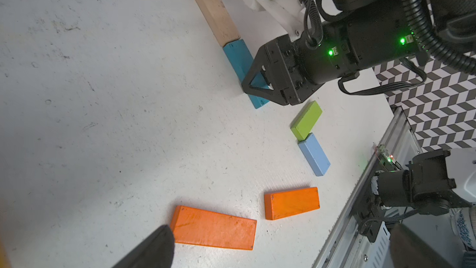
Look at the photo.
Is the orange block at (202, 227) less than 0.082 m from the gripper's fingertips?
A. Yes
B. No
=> B.
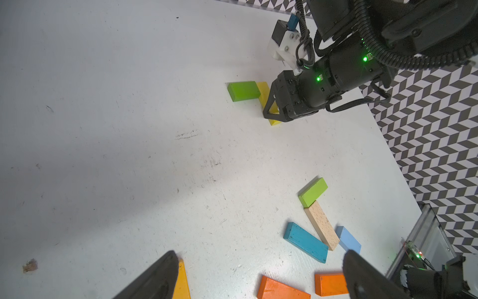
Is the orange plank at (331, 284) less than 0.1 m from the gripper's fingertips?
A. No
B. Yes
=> A.
